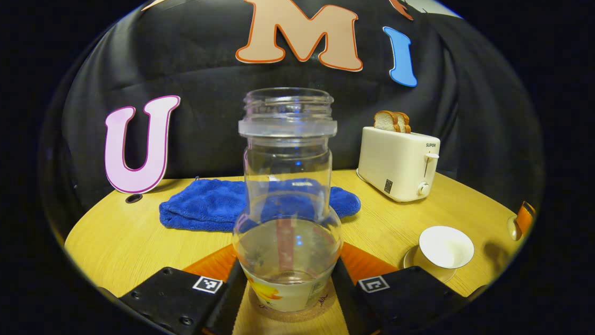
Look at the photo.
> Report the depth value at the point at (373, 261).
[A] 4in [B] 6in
A
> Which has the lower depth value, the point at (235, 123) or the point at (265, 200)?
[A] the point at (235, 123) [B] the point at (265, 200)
B
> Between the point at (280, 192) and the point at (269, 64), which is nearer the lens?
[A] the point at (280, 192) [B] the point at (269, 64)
A
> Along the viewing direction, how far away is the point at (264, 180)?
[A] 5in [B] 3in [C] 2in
B
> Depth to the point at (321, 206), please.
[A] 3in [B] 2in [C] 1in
A
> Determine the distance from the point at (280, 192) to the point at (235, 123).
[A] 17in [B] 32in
A
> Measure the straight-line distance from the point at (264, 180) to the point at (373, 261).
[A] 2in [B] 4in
B
